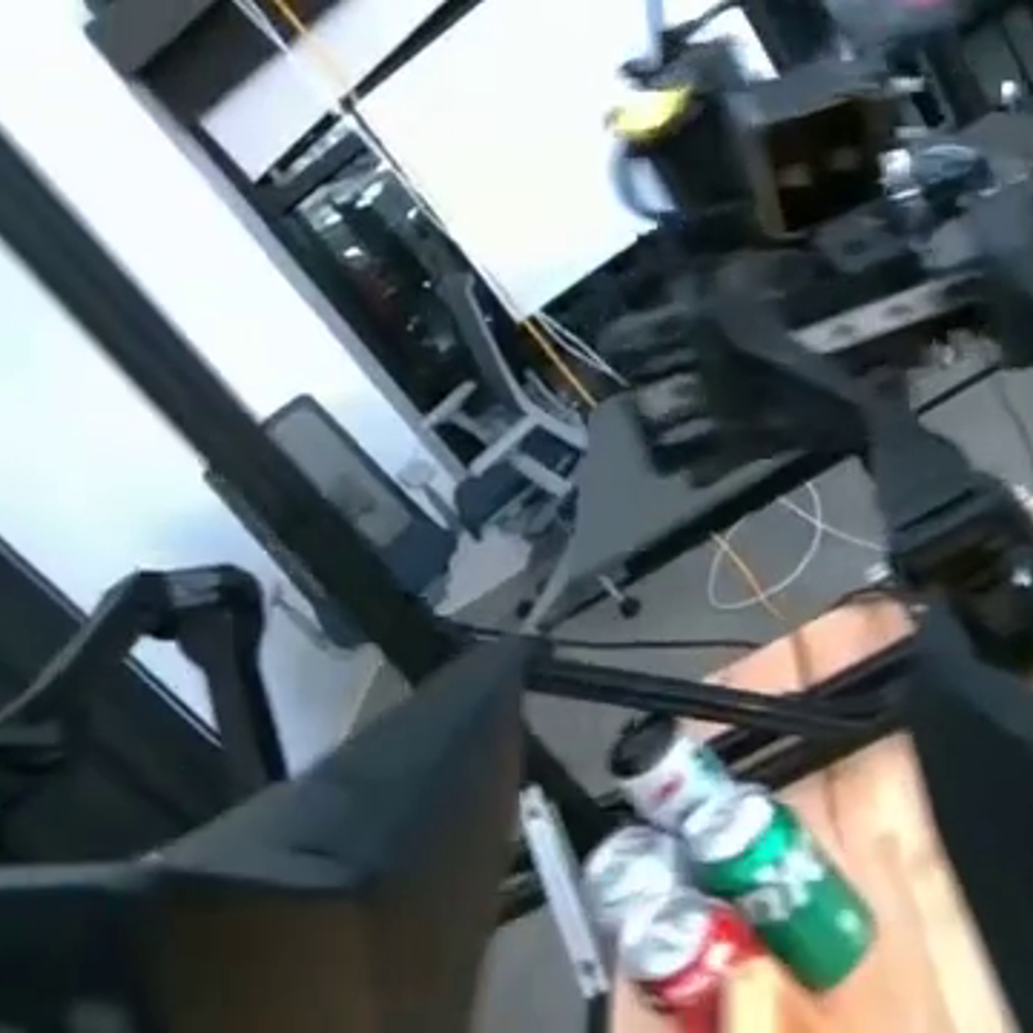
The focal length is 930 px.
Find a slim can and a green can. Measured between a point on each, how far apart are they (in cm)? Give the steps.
Slim can: pixel (638, 870), depth: about 54.3 cm
Green can: pixel (764, 865), depth: about 51.0 cm
Offset across the image: about 7.2 cm
Depth offset = 54.3 - 51.0 = 3.3 cm
Straight-line distance = sqrt(offset across the image^2 + depth offset^2) = sqrt(7.2^2 + 3.3^2) = 7.9 cm
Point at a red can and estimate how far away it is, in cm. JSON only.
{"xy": [687, 942], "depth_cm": 47.8}
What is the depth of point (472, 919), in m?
0.08
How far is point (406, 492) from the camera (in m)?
3.43
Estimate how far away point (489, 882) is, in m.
0.09
